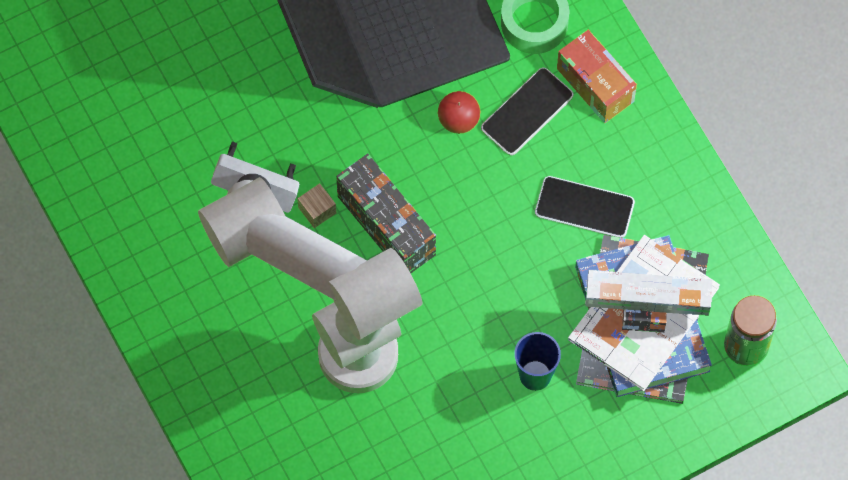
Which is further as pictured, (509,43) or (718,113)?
(718,113)

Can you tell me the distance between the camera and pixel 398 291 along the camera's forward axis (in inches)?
194.29

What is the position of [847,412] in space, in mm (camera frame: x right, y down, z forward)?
(746, 304, 6130)

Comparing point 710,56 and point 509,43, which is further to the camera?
point 710,56

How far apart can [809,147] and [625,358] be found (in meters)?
1.087

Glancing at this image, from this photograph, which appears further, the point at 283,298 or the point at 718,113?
the point at 718,113

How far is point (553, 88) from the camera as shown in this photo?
5562mm

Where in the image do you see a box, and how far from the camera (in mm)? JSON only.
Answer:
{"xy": [648, 292], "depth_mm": 5291}

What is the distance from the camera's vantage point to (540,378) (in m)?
5.311

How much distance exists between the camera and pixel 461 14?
18.380 feet

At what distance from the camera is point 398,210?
5399 mm

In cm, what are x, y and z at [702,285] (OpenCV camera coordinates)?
(42.4, 6.9, 529.5)

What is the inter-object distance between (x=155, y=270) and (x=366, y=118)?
41.8 cm

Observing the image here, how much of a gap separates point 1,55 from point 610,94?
98.0 centimetres

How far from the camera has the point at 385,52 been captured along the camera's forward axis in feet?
18.302

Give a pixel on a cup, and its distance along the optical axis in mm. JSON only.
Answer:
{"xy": [537, 359], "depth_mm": 5401}

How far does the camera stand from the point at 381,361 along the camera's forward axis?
5376 mm

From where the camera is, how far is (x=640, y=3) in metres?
6.400

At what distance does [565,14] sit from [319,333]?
685 mm
